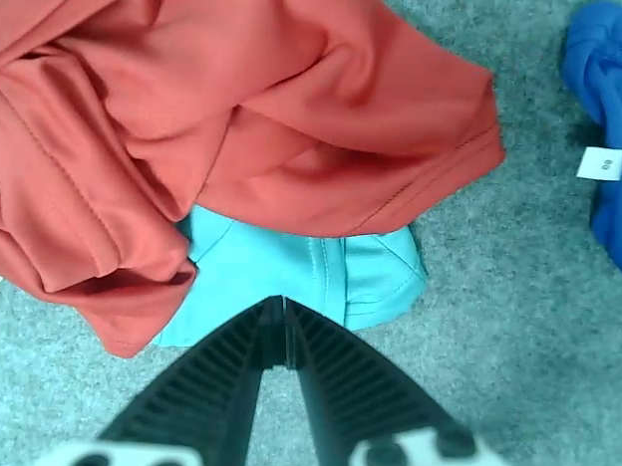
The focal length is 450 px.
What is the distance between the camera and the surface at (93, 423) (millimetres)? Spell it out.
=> Two hundred sixty-eight millimetres.
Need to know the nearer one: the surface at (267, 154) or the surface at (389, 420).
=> The surface at (389, 420).
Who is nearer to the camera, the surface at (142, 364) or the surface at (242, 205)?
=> The surface at (242, 205).
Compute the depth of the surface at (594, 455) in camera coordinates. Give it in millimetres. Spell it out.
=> Two hundred fifty-four millimetres.
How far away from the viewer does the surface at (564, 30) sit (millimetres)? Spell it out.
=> Two hundred eleven millimetres.
